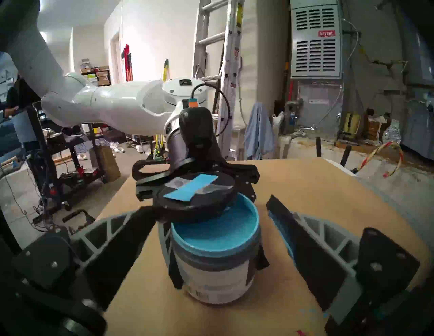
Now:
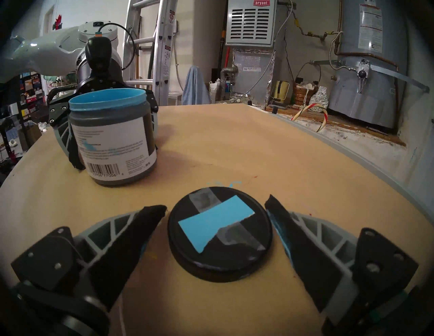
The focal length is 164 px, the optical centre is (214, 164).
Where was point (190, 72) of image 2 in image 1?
[254, 109]
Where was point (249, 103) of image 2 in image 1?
[318, 139]
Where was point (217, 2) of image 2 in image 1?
[280, 34]
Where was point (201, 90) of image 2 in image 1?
[265, 127]
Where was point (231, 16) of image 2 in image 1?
[296, 48]
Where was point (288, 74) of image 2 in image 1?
[358, 104]
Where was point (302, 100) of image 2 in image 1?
[375, 134]
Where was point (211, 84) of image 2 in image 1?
[274, 117]
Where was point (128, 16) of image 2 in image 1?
[195, 54]
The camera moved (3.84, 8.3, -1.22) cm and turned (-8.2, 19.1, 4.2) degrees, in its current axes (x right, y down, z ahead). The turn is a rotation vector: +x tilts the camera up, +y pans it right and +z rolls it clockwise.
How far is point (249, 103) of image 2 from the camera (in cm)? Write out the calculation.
Match in image 1: (318, 139)
Lens distortion: too large to triangulate
Estimated depth ≈ 109.7 cm
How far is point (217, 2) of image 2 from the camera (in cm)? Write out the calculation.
Match in image 1: (280, 34)
Lens distortion: too large to triangulate
Estimated depth ≈ 130.0 cm
